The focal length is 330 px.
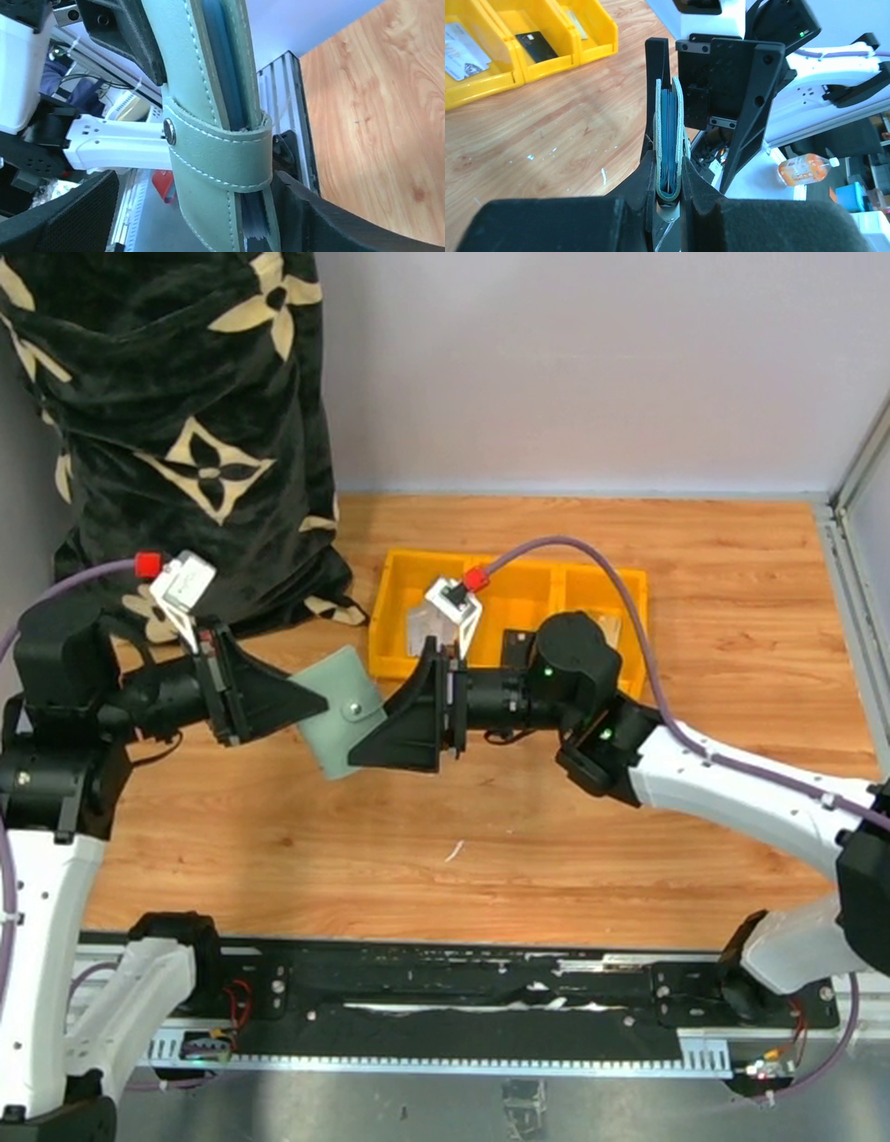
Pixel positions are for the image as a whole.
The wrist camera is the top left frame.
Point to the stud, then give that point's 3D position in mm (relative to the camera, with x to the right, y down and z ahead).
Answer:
(170, 130), at (-18, 2, 116)

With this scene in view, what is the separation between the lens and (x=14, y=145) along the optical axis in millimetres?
387

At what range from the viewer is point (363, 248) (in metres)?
0.065

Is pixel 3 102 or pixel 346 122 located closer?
pixel 3 102

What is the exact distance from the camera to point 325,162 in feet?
1.571

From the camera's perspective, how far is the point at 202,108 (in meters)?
0.099

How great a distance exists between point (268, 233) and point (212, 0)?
3.24 inches

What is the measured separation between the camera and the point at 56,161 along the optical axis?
0.409 m

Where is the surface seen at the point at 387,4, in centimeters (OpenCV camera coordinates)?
(26.7, -19.7, 55.5)

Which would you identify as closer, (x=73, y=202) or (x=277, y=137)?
(x=73, y=202)

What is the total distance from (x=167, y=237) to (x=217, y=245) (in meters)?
0.591

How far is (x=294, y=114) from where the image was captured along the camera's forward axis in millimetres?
582

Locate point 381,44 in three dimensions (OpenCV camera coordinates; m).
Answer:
(0.242, -0.125, 0.519)

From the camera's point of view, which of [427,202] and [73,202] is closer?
[73,202]

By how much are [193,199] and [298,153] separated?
1.383ft

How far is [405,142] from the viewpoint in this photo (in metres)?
0.408

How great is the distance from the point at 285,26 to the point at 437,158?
14.92 inches

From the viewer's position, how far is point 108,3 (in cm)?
15.5
